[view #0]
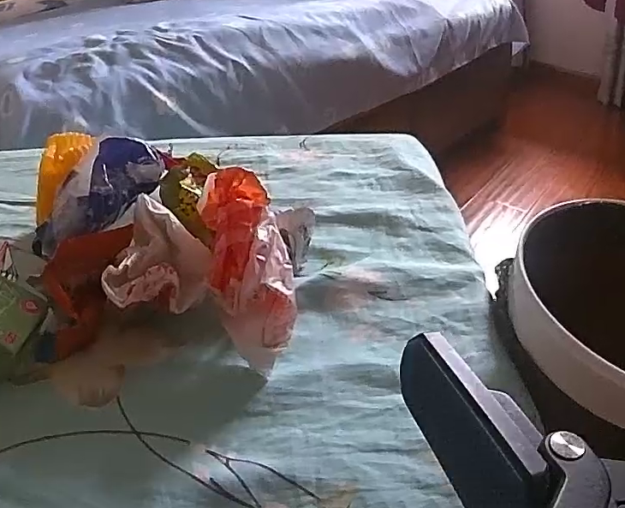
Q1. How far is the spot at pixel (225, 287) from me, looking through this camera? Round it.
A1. 28 centimetres

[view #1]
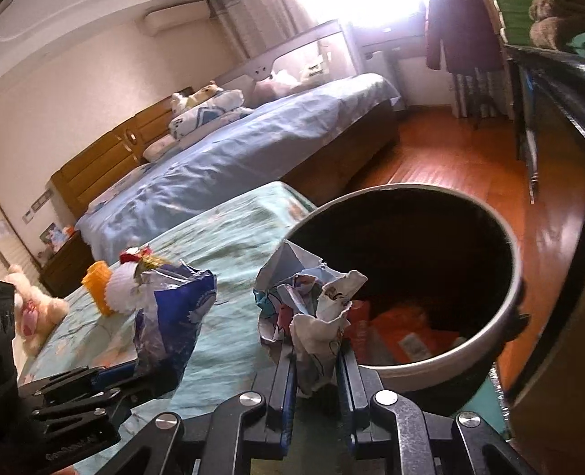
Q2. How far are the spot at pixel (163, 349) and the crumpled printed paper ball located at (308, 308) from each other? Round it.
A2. 10 centimetres

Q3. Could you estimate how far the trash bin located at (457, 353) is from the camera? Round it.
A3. 11 centimetres

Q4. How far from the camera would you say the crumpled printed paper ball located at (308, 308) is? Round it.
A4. 11 centimetres

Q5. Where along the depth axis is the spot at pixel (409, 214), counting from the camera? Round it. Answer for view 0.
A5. 41 centimetres

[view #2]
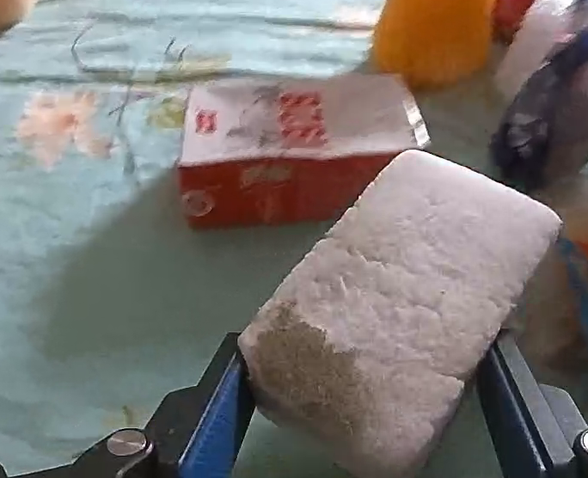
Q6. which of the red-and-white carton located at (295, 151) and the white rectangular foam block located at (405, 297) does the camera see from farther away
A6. the red-and-white carton

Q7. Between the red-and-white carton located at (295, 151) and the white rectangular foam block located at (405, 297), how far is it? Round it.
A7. 8 centimetres

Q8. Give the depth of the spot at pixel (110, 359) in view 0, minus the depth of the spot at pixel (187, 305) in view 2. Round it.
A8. 11 centimetres

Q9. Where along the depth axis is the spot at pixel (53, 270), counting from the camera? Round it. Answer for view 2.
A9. 18 centimetres

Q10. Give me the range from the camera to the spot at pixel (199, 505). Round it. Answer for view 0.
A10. 21 centimetres

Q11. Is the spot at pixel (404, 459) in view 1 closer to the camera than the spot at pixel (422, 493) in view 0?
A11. yes

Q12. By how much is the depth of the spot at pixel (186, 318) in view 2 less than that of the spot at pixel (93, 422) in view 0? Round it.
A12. 8 centimetres

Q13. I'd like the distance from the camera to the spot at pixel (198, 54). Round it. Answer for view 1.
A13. 272 centimetres

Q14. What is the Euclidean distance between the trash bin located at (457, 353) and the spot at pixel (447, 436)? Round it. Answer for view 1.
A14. 7 centimetres

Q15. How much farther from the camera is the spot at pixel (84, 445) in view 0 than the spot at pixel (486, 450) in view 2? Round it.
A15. 10 centimetres

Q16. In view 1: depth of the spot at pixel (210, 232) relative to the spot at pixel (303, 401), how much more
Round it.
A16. 27 centimetres

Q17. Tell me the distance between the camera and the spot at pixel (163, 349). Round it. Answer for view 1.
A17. 14 centimetres

